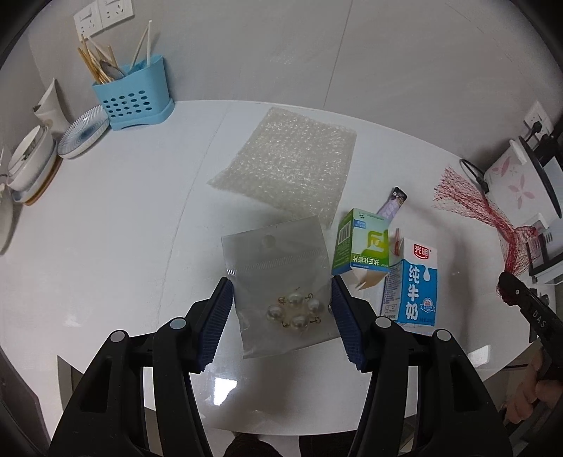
Next, the distance between the spot at pixel (136, 141) and the spot at pixel (188, 381). Use centimetres.
Answer:
43.8 centimeters
If I'm looking through this camera, how far away is the spot at pixel (188, 381)? Use centimetres.
Answer:
5.0 centimeters
Give an estimate of the distance between the spot at pixel (136, 196) and the spot at pixel (122, 253). Use centimetres.
Answer:
9.4 centimeters
Checking: how far is the spot at pixel (122, 253) from my camera right now? Use centimetres.
Answer:
24.3 centimeters
Compare the depth of the spot at pixel (164, 326) and the spot at pixel (391, 279). Which is farther?
Answer:
the spot at pixel (391, 279)
